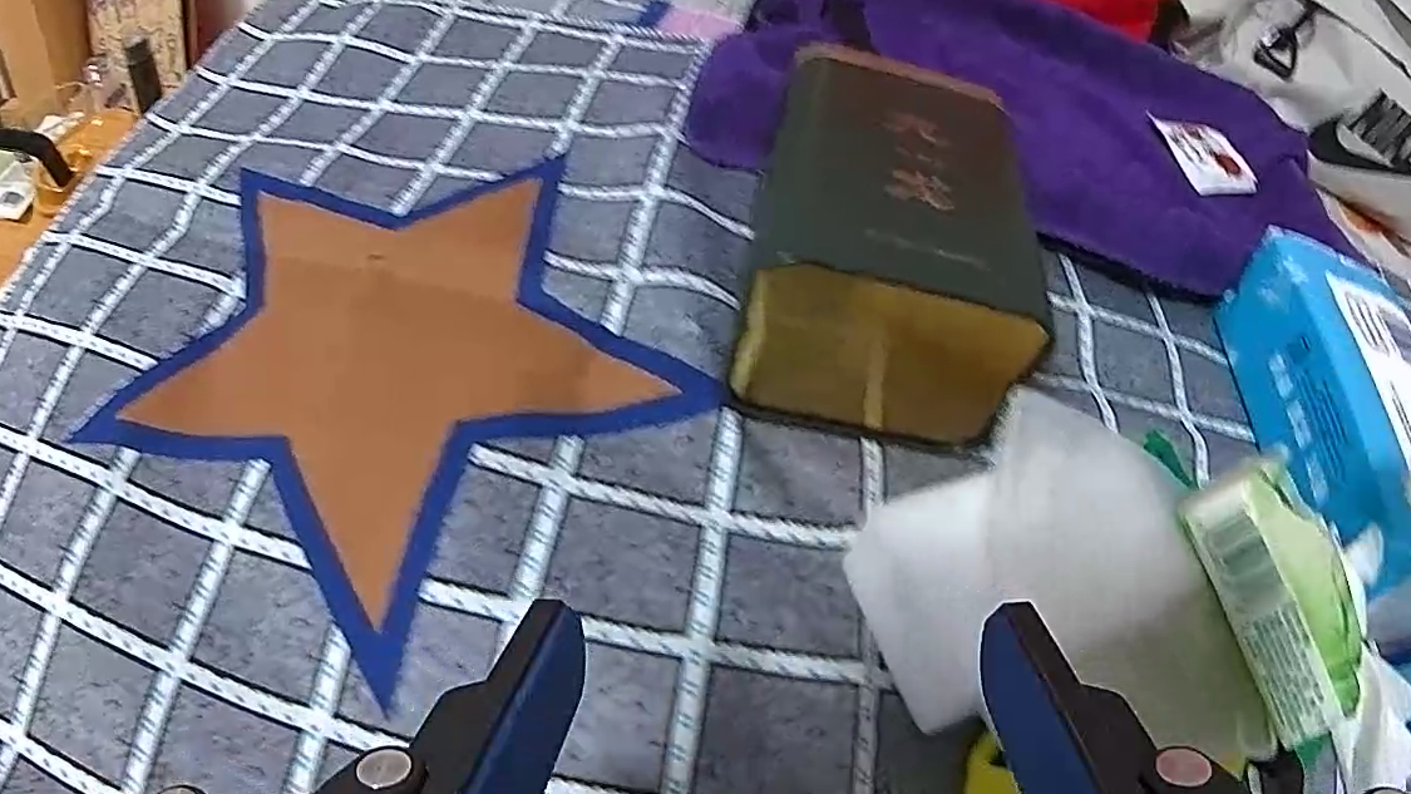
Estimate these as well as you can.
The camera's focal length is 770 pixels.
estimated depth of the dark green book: 0.178 m
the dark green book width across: 0.077 m
